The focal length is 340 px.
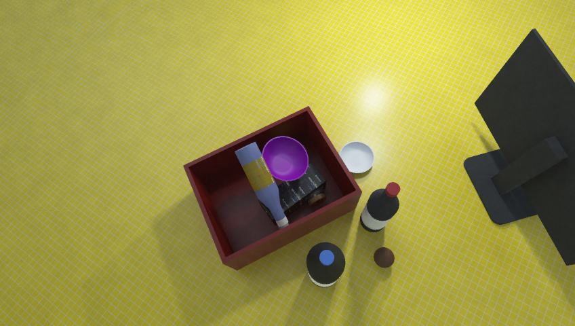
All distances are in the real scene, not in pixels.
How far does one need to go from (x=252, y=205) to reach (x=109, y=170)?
0.516m

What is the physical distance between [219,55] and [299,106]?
39.0 centimetres

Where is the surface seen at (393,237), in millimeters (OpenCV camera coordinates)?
(313, 219, 1017)

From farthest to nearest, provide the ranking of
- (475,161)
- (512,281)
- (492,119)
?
(475,161), (492,119), (512,281)

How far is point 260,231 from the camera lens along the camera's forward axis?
1049mm

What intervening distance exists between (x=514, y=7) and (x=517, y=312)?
3.572 feet

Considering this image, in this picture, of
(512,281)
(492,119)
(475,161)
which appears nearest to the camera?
(512,281)

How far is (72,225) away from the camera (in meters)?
1.105

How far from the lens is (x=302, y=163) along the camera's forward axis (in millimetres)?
990

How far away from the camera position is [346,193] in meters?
1.024

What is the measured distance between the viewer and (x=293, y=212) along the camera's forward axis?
106.5 centimetres

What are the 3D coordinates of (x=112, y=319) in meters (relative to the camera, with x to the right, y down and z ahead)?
(-0.501, 0.448, 0.987)

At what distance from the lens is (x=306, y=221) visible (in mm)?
889

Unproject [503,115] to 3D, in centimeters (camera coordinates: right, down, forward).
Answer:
(60.2, -13.3, 96.0)

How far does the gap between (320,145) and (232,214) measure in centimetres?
34.7

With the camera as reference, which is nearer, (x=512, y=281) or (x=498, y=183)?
(x=512, y=281)

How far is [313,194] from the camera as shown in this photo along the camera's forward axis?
1.019 metres

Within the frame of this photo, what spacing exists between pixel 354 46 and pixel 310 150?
1.508 ft

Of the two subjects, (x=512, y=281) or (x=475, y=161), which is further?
(x=475, y=161)

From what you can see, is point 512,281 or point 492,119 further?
point 492,119

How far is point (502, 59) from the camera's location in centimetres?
122.4

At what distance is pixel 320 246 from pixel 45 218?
3.055 ft

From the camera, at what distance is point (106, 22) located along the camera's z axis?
4.722ft
